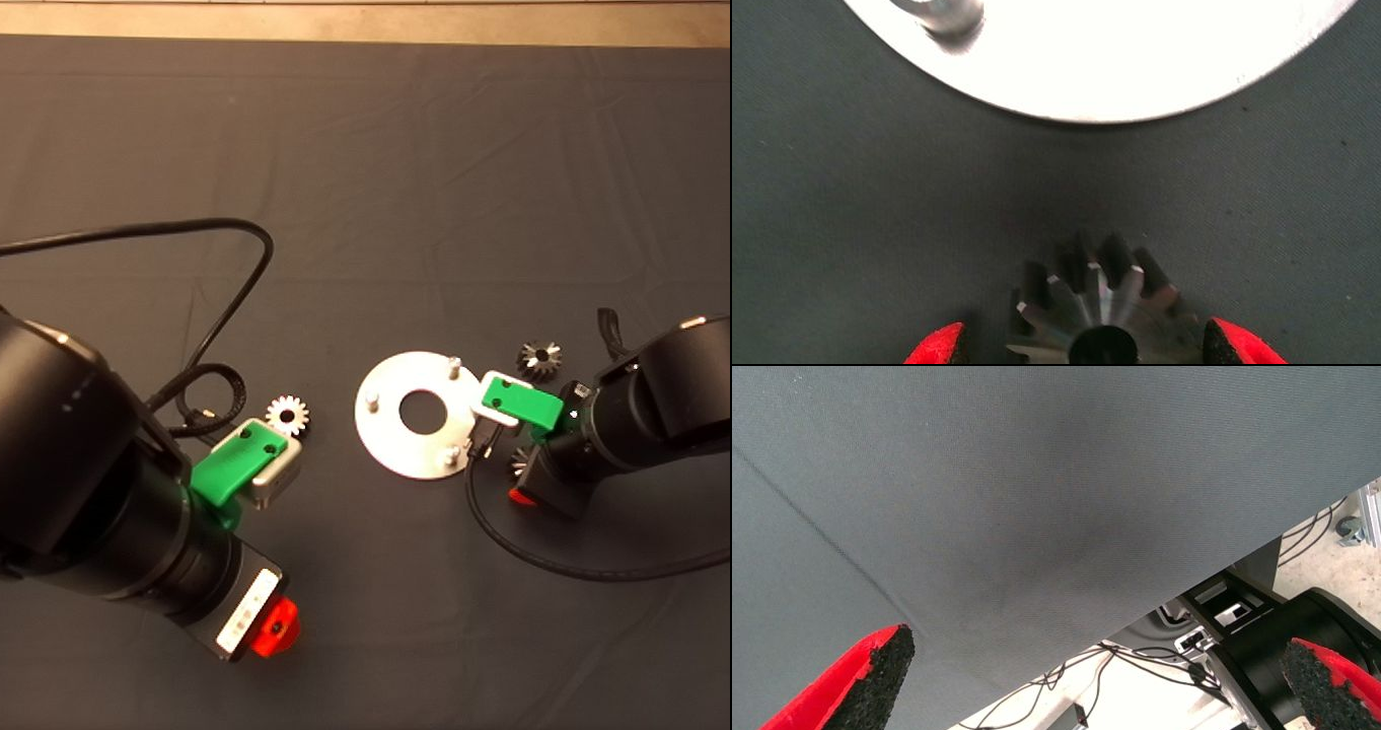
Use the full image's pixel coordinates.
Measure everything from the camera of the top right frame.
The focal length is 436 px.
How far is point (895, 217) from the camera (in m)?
0.108
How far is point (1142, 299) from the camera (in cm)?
8.7
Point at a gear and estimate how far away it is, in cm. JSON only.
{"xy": [1101, 341], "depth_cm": 9.6}
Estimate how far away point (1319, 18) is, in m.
0.092
